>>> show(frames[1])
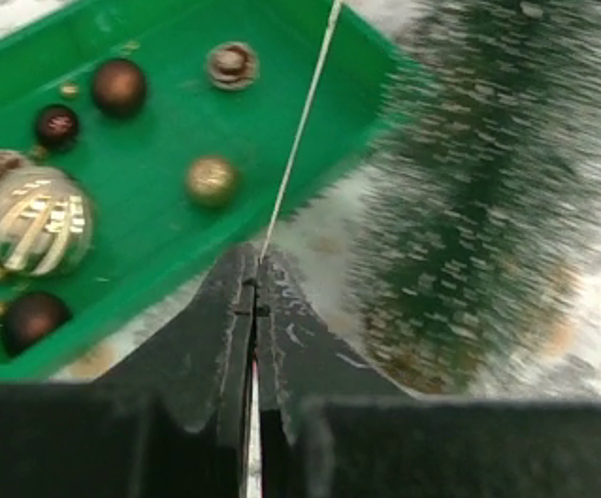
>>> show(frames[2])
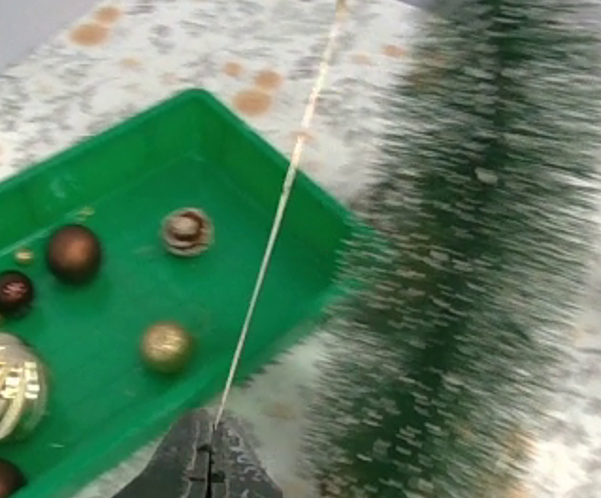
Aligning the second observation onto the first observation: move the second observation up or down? Up.
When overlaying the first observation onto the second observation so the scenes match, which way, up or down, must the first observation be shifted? Down.
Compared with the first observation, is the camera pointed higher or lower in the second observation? Higher.
